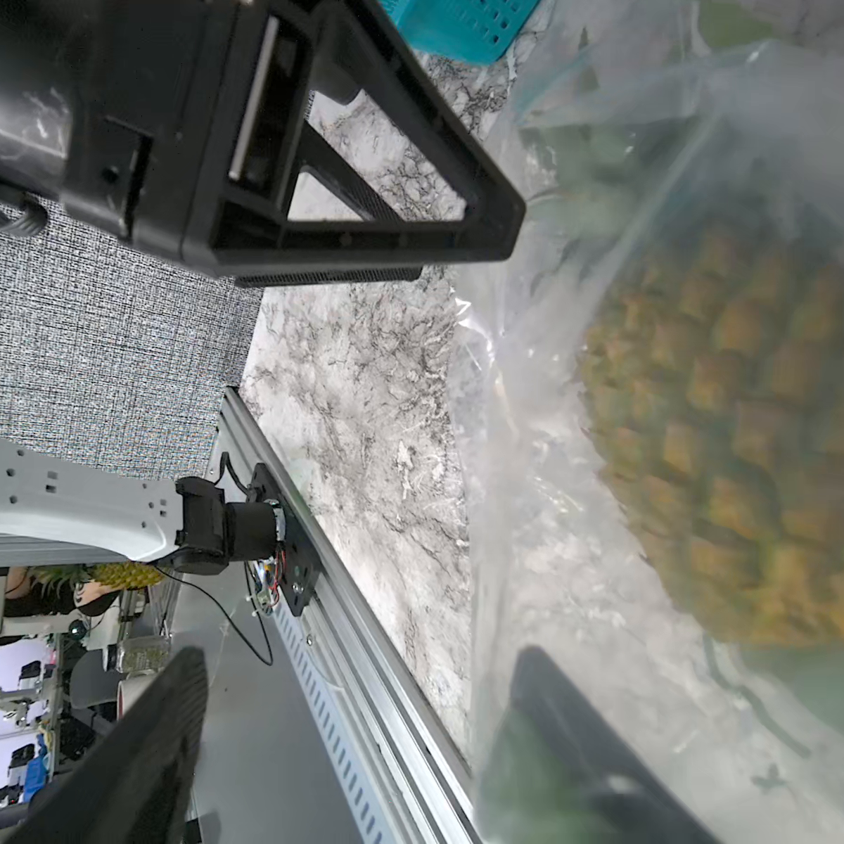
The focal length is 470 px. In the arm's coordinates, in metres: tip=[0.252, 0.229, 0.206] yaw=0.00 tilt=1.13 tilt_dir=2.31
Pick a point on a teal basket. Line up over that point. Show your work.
Teal basket: pixel (468, 30)
Where the gripper would land: (734, 612)
Gap right in the image ≈ -0.076 m
Gap up in the image ≈ 0.345 m
Image right, in the arm's axes = (cos(yaw), sin(yaw)) = (cos(0.00), sin(0.00)) = (1.000, 0.000)
Image up, in the arm's axes = (-sin(yaw), cos(yaw)) = (0.000, 1.000)
Move = gap right * image right + gap up * image up = -0.076 * (1.000, 0.000) + 0.345 * (0.000, 1.000) = (-0.076, 0.345) m
New position = tip + move = (0.252, 0.229) + (-0.076, 0.345) = (0.176, 0.574) m
Length of the move = sqrt((-0.076)^2 + 0.345^2) = 0.353 m
Lined up to begin with (within 0.02 m)? 0.353 >= 0.02, so no
